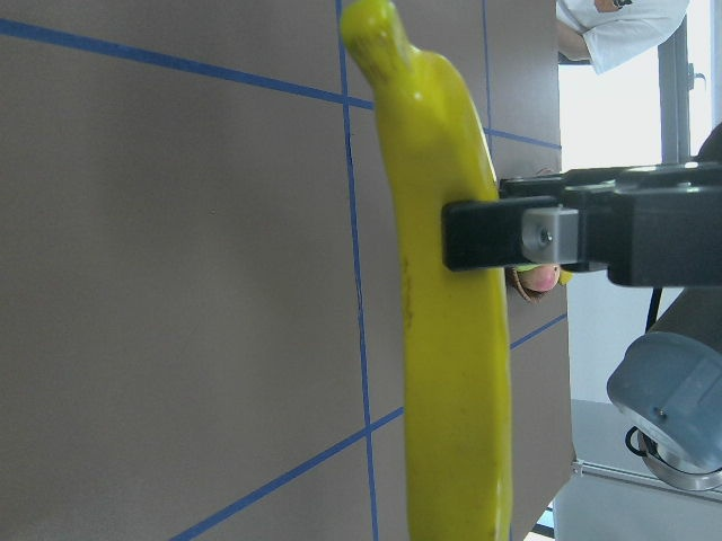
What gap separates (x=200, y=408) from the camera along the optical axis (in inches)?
17.96

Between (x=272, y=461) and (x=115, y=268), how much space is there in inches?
9.80

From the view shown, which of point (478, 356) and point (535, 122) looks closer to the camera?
point (478, 356)

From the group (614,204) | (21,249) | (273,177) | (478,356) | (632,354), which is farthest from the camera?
(273,177)

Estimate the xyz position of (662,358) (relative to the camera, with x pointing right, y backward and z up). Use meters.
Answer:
(0.177, -0.307, -0.051)

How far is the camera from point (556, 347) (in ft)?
3.891

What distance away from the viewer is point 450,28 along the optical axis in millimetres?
805

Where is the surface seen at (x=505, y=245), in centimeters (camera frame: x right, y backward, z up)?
(4.9, -17.8, 0.9)

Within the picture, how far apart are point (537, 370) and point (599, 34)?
1313 mm

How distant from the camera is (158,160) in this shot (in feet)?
1.391

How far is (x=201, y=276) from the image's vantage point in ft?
1.497

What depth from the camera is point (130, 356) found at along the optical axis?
406mm

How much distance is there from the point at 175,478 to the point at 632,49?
1.960 meters

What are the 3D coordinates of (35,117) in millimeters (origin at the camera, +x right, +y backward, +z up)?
(-220, -352, 105)

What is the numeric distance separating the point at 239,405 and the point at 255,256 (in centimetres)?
14.1

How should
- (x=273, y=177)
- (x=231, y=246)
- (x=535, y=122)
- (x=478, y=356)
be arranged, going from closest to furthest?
(x=478, y=356) < (x=231, y=246) < (x=273, y=177) < (x=535, y=122)

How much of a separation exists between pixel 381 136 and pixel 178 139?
0.312 m

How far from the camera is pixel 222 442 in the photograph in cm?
47.6

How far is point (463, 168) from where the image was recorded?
0.183 meters

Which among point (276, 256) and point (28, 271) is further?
point (276, 256)

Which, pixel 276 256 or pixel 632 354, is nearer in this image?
pixel 632 354

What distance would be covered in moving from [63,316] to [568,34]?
1.929m

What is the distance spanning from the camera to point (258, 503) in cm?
50.8
